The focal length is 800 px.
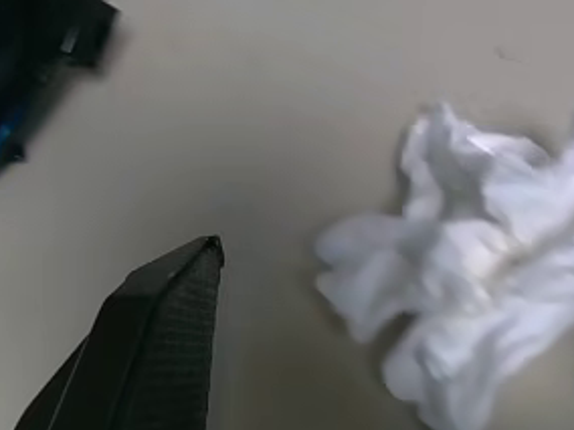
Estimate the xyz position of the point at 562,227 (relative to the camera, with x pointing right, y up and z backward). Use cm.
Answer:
(4.8, -0.2, -13.4)

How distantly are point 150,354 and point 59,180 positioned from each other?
0.289 feet

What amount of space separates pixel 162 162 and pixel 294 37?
0.04 metres

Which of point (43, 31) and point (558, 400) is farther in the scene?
point (43, 31)

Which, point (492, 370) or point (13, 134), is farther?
point (13, 134)

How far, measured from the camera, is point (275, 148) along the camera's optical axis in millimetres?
173

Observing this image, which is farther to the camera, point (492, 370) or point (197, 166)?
point (197, 166)

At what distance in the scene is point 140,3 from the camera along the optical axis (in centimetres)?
20.2

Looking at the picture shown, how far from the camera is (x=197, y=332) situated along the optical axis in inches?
4.64

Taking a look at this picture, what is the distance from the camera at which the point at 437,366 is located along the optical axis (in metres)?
0.13

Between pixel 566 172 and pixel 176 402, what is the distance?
7.7cm

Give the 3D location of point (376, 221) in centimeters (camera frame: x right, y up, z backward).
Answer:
(1.7, -0.1, -14.7)

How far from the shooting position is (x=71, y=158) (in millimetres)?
180

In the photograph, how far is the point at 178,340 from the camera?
109 millimetres

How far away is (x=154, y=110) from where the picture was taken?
0.18m

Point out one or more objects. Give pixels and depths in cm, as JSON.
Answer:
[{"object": "small crumpled white tissue", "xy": [490, 263], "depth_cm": 13.3}]

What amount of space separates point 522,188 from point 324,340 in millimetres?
46

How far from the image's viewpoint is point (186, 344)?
0.371ft
